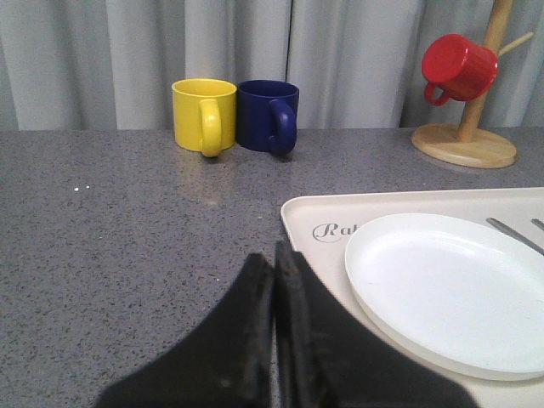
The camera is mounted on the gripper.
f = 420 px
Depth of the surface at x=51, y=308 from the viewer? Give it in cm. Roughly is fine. 32 centimeters
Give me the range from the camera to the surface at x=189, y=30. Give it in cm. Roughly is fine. 59 centimeters
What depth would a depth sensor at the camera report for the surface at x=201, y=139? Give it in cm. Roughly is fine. 57 centimeters
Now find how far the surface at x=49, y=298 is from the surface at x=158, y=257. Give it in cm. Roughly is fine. 9 centimeters
